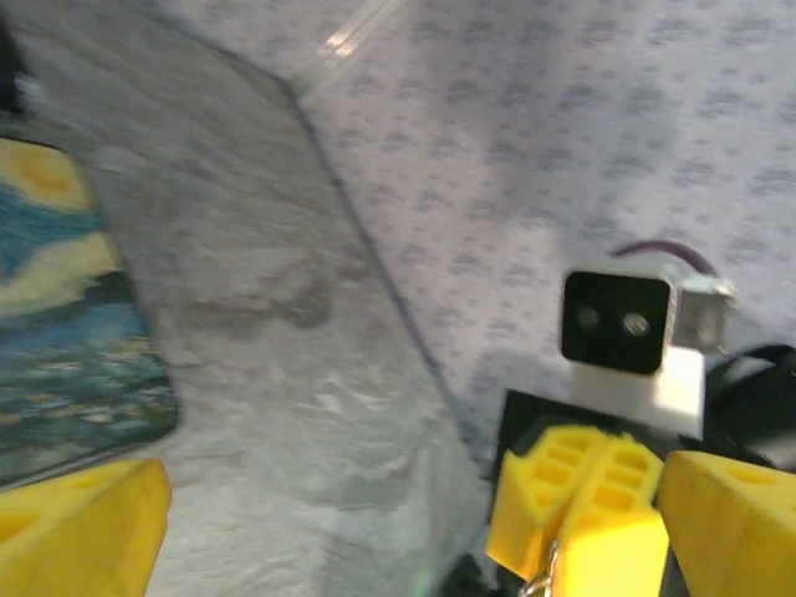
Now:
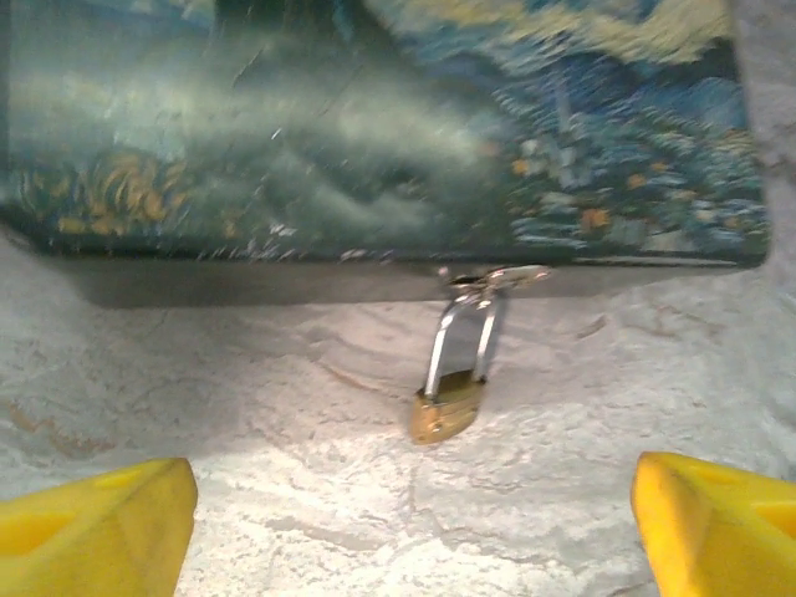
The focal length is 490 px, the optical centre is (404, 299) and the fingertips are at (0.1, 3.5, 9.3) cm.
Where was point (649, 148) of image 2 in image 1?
[22, 387]
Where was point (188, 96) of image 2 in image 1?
out of view
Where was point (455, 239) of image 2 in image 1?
out of view
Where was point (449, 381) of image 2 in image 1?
out of view
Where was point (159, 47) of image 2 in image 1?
out of view
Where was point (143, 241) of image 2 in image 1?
out of view
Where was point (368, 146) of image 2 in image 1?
out of view
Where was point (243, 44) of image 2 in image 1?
out of view
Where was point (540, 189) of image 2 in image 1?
out of view
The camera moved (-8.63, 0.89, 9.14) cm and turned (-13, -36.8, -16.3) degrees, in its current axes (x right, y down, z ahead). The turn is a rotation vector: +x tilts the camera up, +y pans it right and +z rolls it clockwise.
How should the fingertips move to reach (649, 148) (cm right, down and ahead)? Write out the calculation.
In image 1: (22, 387)
Lens distortion: small
With the camera's turn undone = (22, 387) rotated by (13, 36.8, 16.3) degrees = (399, 218)
Shift in x = 399 - 649 = -250 px
Pixels from centre = 399 - 404 = -5 px
Depth = (focal length × move right - pixels from centre × move ahead) / shift = (490 × (-8.63) - (-5) × 9.14) / (-250) = (-4228.7 - (-45.7)) / (-250) = -4183 / (-250) = 16.7 cm
Right of the camera ≈ 8.5 cm
Down from the camera ≈ -5.2 cm
Offset = (right, down, depth) - fingertips = (8.5, -5.2, 16.7) - (0.1, 3.5, 9.3) = (8.4, -8.7, 7.4) cm
Between the fingers? no
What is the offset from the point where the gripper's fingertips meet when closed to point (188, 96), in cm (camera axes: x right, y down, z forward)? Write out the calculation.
In image 1: out of view, so can't triangulate
Depth by eye ≈ 9.9 cm
Right of the camera = (x - centre x) × depth / focal length = (188 - 404) × 9.9 / 490 = -4.4 cm
Down from the camera = (y - centre y) × depth / focal length = (96 - 299) × 9.9 / 490 = -4.1 cm
Offset = (right, down, depth) - fingertips = (-4.4, -4.1, 9.9) - (0.1, 3.5, 9.3) = (-4.5, -7.6, 0.6) cm
Between the fingers? no
